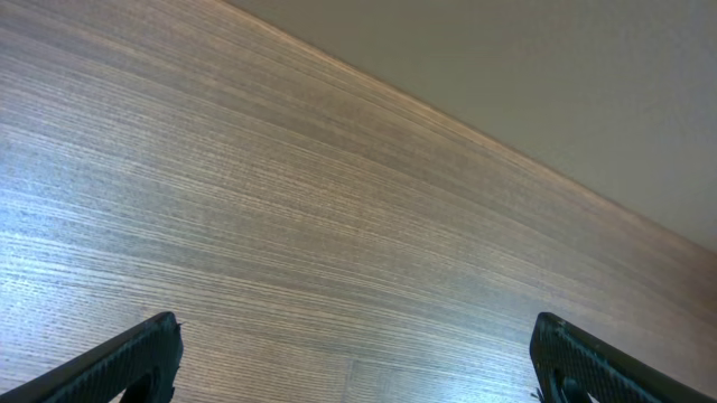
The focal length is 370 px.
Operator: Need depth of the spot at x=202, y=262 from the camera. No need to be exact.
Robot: I'd say 28cm.
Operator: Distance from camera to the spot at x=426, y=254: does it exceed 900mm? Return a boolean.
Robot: false
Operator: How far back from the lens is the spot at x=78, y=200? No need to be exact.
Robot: I'd estimate 25cm.
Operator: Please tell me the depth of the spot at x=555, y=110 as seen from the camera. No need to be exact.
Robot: Maybe 39cm.
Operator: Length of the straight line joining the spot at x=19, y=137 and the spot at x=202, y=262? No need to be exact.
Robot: Estimated: 15cm.
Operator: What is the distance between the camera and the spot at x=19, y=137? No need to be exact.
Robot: It's about 25cm away.
